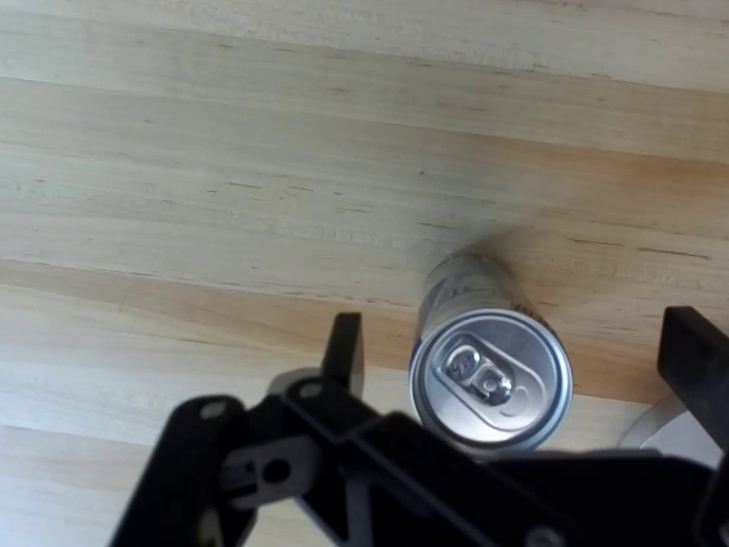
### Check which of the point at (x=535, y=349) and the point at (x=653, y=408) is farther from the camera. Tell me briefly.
The point at (x=653, y=408) lies farther out.

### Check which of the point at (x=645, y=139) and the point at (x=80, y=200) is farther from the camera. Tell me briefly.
The point at (x=80, y=200) lies farther out.

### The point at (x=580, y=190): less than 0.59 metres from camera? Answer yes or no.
Yes.

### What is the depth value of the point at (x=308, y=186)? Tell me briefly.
It's about 0.312 metres away.

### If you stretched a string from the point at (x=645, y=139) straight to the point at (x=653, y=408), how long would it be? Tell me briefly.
Close to 0.150 metres.

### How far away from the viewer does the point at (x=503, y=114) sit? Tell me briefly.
0.292 metres or so.

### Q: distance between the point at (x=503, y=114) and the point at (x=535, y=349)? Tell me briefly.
I'd say 0.166 metres.

